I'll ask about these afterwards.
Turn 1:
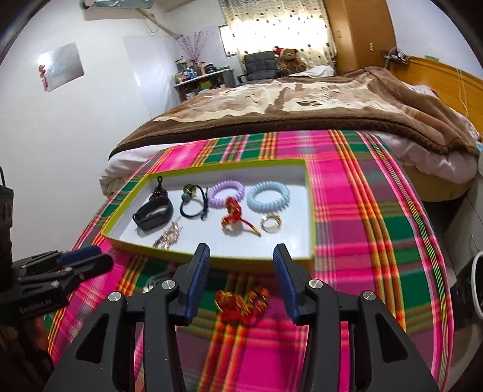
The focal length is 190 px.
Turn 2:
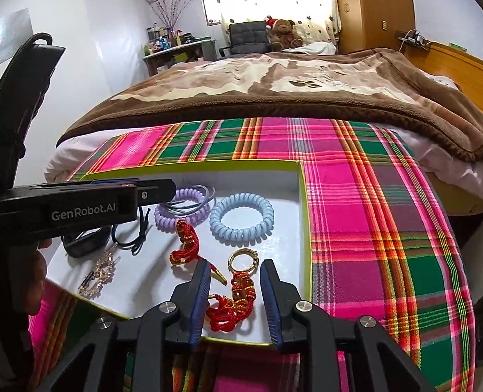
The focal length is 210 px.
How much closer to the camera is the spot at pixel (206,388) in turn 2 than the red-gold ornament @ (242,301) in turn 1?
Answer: 2.2 inches
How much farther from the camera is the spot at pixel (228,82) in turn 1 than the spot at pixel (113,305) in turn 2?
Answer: 76.9 inches
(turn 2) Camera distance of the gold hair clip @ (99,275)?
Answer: 6.0 inches
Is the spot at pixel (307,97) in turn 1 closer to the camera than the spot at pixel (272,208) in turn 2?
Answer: no
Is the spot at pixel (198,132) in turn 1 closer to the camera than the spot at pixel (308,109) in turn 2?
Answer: no
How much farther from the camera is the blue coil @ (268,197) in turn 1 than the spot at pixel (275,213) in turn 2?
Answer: 2.1 inches
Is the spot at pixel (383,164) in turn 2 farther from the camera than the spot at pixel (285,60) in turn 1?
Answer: no
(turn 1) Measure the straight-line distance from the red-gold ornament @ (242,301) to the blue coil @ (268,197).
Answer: 5.4 inches
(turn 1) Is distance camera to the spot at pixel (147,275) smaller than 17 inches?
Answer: yes
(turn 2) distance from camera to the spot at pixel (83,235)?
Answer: 7.7 inches
